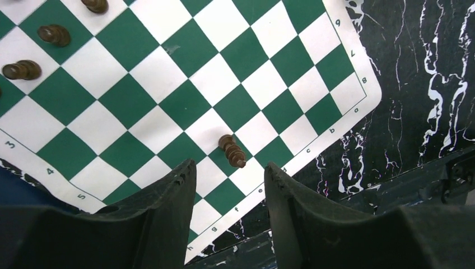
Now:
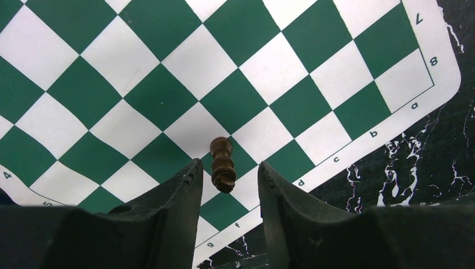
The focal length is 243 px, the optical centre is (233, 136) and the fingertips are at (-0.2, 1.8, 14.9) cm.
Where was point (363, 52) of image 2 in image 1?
[321, 74]
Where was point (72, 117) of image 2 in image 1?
[115, 120]
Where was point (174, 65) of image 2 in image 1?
[197, 81]
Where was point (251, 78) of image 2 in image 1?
[249, 91]
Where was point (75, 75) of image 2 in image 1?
[123, 87]
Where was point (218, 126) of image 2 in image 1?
[225, 126]
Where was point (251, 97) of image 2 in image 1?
[249, 104]
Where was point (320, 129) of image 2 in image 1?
[296, 127]
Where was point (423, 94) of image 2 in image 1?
[360, 102]
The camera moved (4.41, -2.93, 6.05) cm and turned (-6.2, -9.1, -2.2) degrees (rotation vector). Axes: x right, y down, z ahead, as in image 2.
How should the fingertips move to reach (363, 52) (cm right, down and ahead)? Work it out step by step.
In image 1: (321, 74)
Lens distortion: small
With the camera's turn undone = (321, 74) rotated by (6.2, 9.1, 2.2) degrees = (375, 44)
Disparity in x = 375 - 363 = 12 px
Pixels from centre = 375 - 233 = 142 px
Depth = (focal length * move right - pixels from centre * move ahead) / disparity = (243 * 4.41 - 142 * 6.05) / 12 = (1071.63 - 859.1) / 12 = 212.53 / 12 = 17.7 cm
Right of the camera ≈ 9.7 cm
Down from the camera ≈ -6.1 cm
Offset = (right, down, depth) - fingertips = (9.7, -6.1, 17.7) - (-0.2, 1.8, 14.9) = (9.9, -7.9, 2.8) cm
Would the fingertips close on that exact spot? no
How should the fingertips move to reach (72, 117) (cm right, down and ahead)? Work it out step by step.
In image 1: (115, 120)
Lens distortion: small
With the camera's turn undone = (115, 120) rotated by (6.2, 9.1, 2.2) degrees = (160, 91)
Disparity in x = 160 - 72 = 88 px
Pixels from centre = 160 - 233 = -73 px
Depth = (focal length * move right - pixels from centre * move ahead) / disparity = (243 * 4.41 - (-73) * 6.05) / 88 = (1071.63 - (-441.65)) / 88 = 1513.28 / 88 = 17.2 cm
Right of the camera = (x - centre x) * depth / focal length = (72 - 233) * 17.2 / 243 = -11.4 cm
Down from the camera = (y - centre y) * depth / focal length = (117 - 136) * 17.2 / 243 = -1.3 cm
Offset = (right, down, depth) - fingertips = (-11.4, -1.3, 17.2) - (-0.2, 1.8, 14.9) = (-11.2, -3.1, 2.3) cm
Would the fingertips close on that exact spot? no
